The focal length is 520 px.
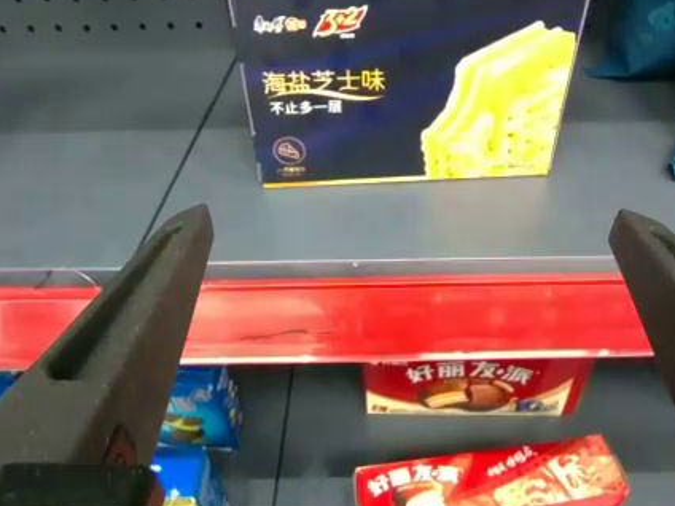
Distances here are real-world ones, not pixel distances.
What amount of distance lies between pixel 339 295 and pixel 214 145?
0.483 ft

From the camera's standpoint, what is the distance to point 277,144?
28.5 cm

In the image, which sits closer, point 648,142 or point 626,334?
point 626,334

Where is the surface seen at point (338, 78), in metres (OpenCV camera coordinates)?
(0.001, -0.090, 0.269)

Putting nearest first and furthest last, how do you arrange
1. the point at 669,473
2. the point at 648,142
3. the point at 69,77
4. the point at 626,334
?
1. the point at 626,334
2. the point at 648,142
3. the point at 69,77
4. the point at 669,473

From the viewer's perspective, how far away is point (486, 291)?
0.240 m

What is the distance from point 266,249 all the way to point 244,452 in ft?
1.505

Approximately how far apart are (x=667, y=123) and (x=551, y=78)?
11.6cm

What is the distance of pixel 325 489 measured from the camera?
0.601 metres

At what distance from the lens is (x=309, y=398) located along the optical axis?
2.229ft

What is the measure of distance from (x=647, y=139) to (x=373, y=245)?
0.659ft

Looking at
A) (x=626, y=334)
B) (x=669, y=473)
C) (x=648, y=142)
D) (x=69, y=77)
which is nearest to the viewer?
(x=626, y=334)

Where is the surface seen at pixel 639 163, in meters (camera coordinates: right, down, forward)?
(0.178, -0.053, 0.296)

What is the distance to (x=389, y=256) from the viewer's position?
0.246 m

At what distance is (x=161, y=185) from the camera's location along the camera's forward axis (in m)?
0.302

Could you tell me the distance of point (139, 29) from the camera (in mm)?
474

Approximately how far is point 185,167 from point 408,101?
0.446ft

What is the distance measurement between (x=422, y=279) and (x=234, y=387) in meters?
0.460

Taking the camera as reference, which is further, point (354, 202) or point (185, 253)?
point (354, 202)

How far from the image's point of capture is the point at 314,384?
0.693 m

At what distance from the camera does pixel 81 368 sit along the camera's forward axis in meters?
0.082

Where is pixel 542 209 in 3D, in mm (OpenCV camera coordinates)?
(108, -23, 268)

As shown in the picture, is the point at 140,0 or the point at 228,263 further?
the point at 140,0
